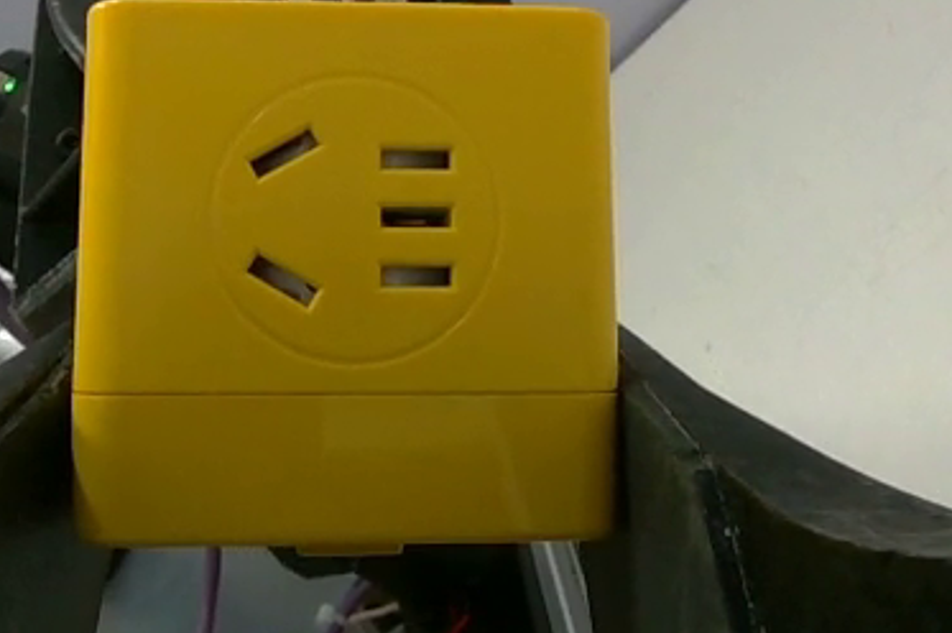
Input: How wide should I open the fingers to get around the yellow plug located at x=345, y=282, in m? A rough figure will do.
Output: 0.06 metres.
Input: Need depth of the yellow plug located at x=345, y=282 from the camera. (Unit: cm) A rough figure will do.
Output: 10 centimetres.
